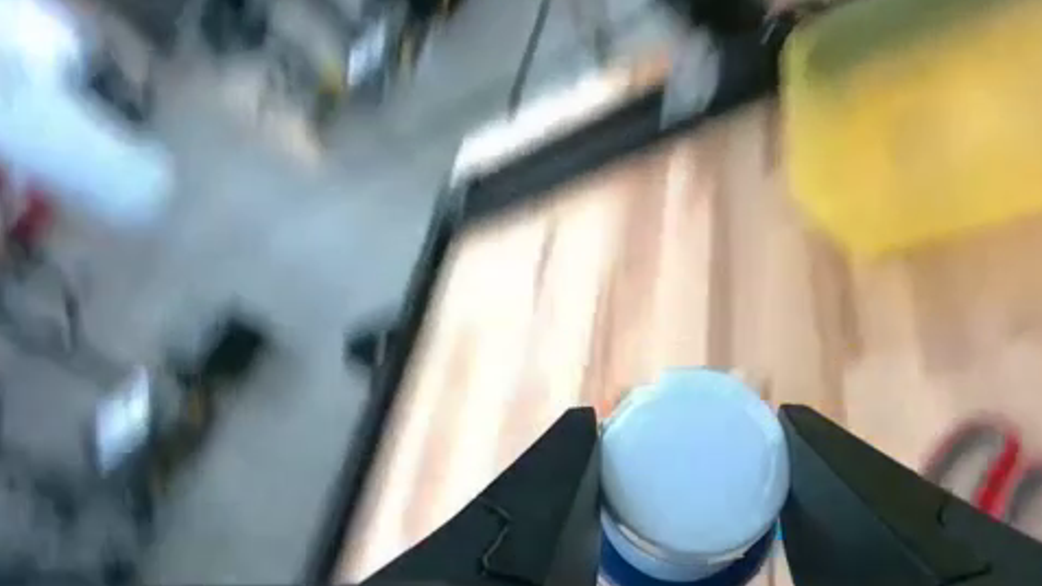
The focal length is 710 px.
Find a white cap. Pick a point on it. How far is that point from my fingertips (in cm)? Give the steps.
Where the fingertips would meet: pixel (692, 435), depth ≈ 11.0 cm
White cap: pixel (695, 458), depth ≈ 9.3 cm
Ahead = object depth - fingertip depth = 9.3 - 11.0 = -1.7 cm
Right of the fingertips ≈ -0.1 cm
Down from the fingertips ≈ 0.0 cm
Total distance = √(ahead² + right² + down²) = √((-1.7)² + (-0.1)² + 0.0²) = 1.7 cm
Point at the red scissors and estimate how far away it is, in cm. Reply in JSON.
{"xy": [1025, 490], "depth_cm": 31.3}
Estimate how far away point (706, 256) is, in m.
0.52
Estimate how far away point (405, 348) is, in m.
0.67
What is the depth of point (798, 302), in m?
0.45
